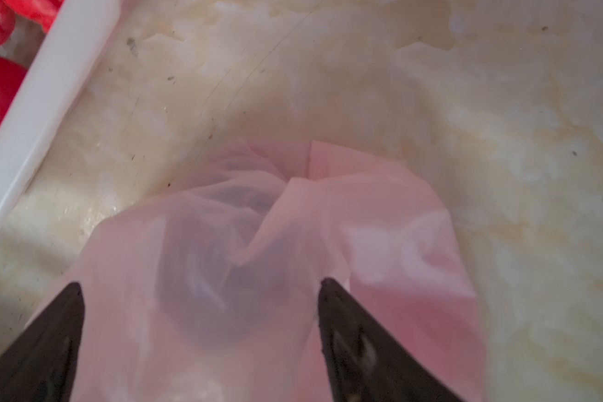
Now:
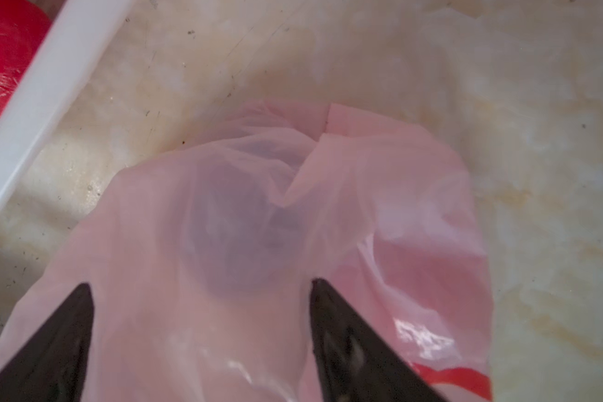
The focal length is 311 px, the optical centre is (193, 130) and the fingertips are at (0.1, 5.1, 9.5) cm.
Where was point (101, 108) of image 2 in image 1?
[89, 154]
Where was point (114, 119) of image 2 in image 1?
[101, 164]
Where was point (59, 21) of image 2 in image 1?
[24, 85]
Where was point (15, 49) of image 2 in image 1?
out of view
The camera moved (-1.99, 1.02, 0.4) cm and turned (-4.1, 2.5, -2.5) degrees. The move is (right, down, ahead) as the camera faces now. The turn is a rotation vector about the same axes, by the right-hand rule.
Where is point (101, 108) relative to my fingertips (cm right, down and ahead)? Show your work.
In image 1: (89, 154)
Lens distortion: small
Without the rotation = (89, 154) rotated by (4.1, -2.5, 2.5) degrees = (73, 127)
Disparity in x = 73 - 101 = -28 px
Pixels from centre = 73 - 193 = -120 px
Depth = (focal length * move right - pixels from centre * move ahead) / disparity = (311 * (-1.99) - (-120) * 0.4) / (-28) = (-618.89 - (-48)) / (-28) = -570.89 / (-28) = 20.4 cm
Right of the camera = (x - centre x) * depth / focal length = (101 - 193) * 20.4 / 311 = -6.0 cm
Down from the camera = (y - centre y) * depth / focal length = (108 - 130) * 20.4 / 311 = -1.4 cm
Offset = (right, down, depth) - fingertips = (-6.0, -1.4, 20.4) - (0.1, 5.1, 9.5) = (-6.1, -6.5, 10.9) cm
Would the fingertips close on that exact spot? no
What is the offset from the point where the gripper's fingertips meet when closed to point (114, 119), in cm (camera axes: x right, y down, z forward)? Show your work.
In image 1: (101, 164)
Lens distortion: small
Without the rotation = (101, 164) rotated by (4.1, -2.5, 2.5) degrees = (86, 138)
Disparity in x = 86 - 114 = -28 px
Pixels from centre = 86 - 193 = -107 px
Depth = (focal length * move right - pixels from centre * move ahead) / disparity = (311 * (-1.99) - (-107) * 0.4) / (-28) = (-618.89 - (-42.8)) / (-28) = -576.09 / (-28) = 20.6 cm
Right of the camera = (x - centre x) * depth / focal length = (114 - 193) * 20.6 / 311 = -5.2 cm
Down from the camera = (y - centre y) * depth / focal length = (119 - 130) * 20.6 / 311 = -0.7 cm
Offset = (right, down, depth) - fingertips = (-5.2, -0.7, 20.6) - (0.1, 5.1, 9.5) = (-5.3, -5.8, 11.1) cm
Would the fingertips close on that exact spot? no
